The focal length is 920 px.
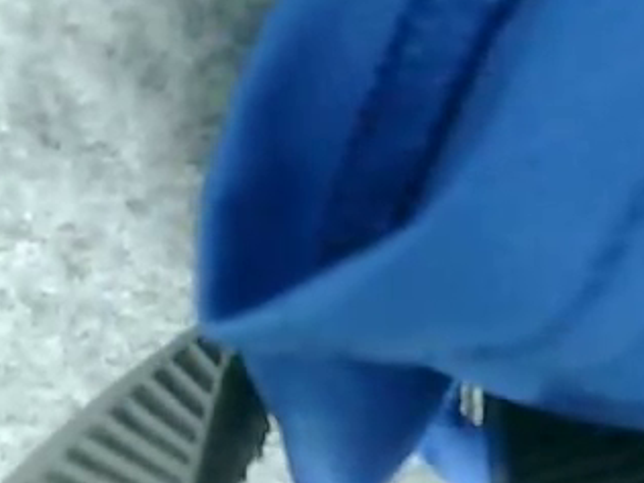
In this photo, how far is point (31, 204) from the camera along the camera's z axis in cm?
11.2

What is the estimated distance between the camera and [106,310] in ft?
0.414

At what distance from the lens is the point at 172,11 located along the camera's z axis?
9.4cm

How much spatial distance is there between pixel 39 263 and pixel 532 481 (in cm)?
6.6

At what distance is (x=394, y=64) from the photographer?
0.286 ft

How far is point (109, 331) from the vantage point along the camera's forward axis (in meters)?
0.129

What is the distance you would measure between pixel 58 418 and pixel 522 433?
0.075 metres

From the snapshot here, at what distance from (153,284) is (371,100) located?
0.048m

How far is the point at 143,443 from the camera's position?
99 mm

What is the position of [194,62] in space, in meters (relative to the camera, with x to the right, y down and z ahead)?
(-0.014, -0.019, 0.099)

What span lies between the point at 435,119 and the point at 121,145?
0.038m

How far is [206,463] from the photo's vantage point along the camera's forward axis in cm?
9.8

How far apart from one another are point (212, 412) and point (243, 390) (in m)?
0.010

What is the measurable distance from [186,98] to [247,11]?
1.3cm

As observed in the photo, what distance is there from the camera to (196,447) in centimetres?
9.9

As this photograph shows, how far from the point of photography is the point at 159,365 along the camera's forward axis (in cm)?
11.1

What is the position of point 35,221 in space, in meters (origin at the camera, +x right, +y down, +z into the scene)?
(-0.035, -0.003, 0.114)

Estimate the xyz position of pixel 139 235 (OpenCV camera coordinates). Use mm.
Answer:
(-23, -1, 117)
